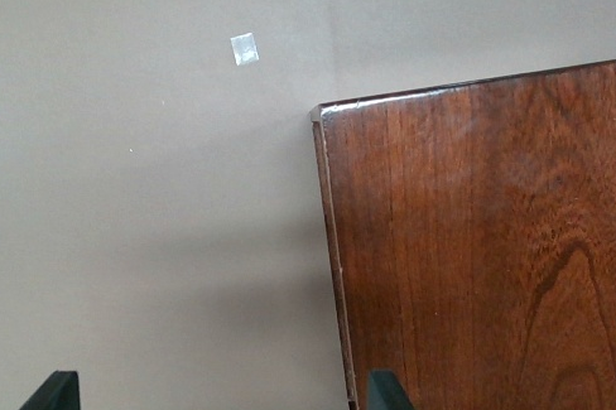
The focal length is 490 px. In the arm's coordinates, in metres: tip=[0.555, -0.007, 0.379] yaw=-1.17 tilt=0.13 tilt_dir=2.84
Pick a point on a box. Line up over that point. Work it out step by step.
Box: at (491, 276)
Going straight down, the gripper lands at: (275, 196)
Gap right in the image ≈ 0.156 m
Gap up in the image ≈ -0.019 m
Image right, in the arm's axes = (cos(yaw), sin(yaw)) = (cos(-1.17), sin(-1.17)) = (0.390, -0.921)
Image up, in the arm's axes = (-sin(yaw), cos(yaw)) = (0.921, 0.390)
Move = gap right × image right + gap up × image up = 0.156 × (0.390, -0.921) + (-0.019) × (0.921, 0.390) = (0.043, -0.151) m
New position = tip + move = (0.555, -0.007) + (0.043, -0.151) = (0.598, -0.158) m
Length of the move = √(0.043² + (-0.151)²) = 0.157 m
Lined up before moving (within 0.02 m)? 0.157 ≥ 0.02, so no
